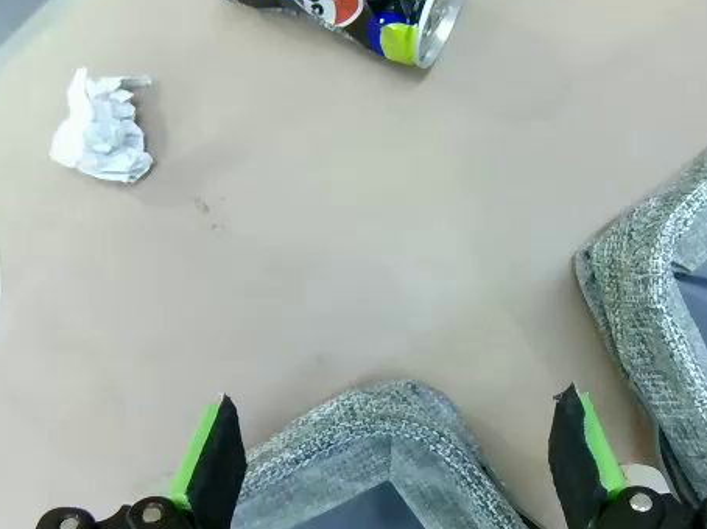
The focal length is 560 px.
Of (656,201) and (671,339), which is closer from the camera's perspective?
(671,339)

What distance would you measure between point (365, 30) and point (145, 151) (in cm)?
12.1

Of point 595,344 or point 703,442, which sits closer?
point 703,442

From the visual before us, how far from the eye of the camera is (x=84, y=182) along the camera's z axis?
279 millimetres

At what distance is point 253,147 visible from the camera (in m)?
0.26

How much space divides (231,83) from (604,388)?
8.94 inches

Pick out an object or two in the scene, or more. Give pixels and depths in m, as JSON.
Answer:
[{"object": "crumpled white paper wad", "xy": [105, 125], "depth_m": 0.244}]

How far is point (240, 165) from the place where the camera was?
0.862 ft

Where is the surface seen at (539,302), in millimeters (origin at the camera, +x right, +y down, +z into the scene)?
(79, 16, 232)

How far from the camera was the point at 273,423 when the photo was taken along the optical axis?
246mm

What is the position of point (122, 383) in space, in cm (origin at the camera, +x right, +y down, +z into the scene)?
(-11.6, 6.0, 26.3)

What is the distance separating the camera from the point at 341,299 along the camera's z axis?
0.25m

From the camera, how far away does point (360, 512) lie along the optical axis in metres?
0.23

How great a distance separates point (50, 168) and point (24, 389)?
0.12 metres

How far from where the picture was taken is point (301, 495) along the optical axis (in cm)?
23.0

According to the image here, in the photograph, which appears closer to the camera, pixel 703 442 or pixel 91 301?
pixel 703 442

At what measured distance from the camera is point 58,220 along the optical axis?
280mm

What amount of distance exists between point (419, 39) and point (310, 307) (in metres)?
0.12
